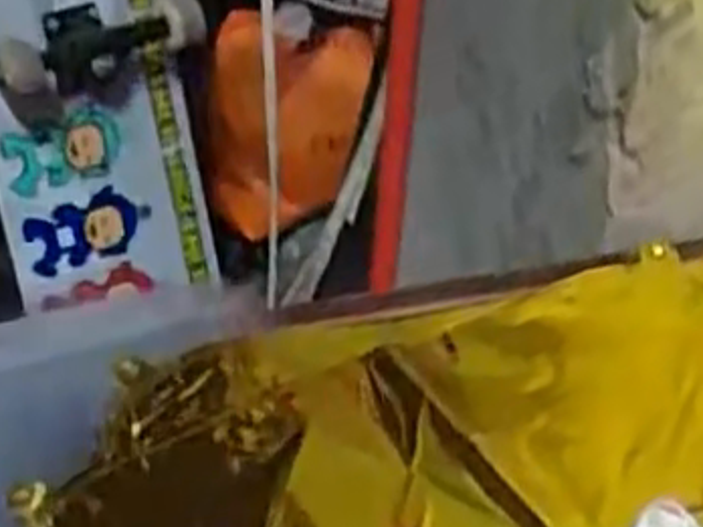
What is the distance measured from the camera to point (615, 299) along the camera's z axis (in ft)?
1.974

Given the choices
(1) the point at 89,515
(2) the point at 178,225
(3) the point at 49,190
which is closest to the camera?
(1) the point at 89,515

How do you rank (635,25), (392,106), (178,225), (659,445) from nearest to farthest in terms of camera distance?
(659,445)
(635,25)
(392,106)
(178,225)

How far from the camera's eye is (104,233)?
114.2 centimetres

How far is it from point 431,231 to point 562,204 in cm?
29.7

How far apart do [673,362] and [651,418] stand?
1.49 inches

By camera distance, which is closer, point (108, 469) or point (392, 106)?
point (108, 469)

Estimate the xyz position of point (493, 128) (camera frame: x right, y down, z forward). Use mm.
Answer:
(101, -96, 878)

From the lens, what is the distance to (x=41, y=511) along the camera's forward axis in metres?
0.472

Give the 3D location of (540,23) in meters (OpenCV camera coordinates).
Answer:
(0.122, -0.155, 0.794)

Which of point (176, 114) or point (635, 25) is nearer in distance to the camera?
point (635, 25)

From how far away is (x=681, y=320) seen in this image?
0.597 m

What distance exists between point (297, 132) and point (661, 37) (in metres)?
0.880

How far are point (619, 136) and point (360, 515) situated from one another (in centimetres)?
25.8

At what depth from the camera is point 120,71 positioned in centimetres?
112.8

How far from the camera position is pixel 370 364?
54.4cm

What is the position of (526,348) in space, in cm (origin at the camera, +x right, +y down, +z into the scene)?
(8.0, 3.9, 57.4)

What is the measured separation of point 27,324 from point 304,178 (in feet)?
3.046

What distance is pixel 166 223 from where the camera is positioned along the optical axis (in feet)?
3.993

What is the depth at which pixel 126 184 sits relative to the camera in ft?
3.883

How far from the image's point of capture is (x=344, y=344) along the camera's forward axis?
21.65 inches

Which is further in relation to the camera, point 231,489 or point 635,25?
point 635,25

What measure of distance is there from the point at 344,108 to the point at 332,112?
0.049ft
